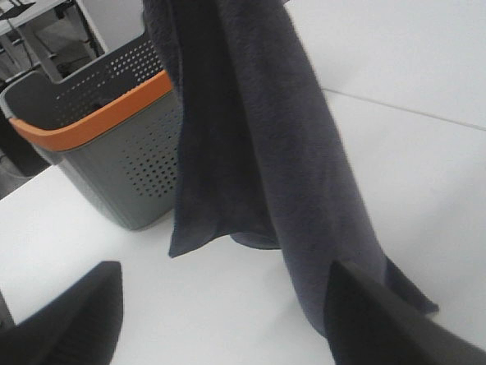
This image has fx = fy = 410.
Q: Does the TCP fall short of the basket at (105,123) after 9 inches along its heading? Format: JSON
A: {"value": true}
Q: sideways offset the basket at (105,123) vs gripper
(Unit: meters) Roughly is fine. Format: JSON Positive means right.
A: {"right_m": -0.13}
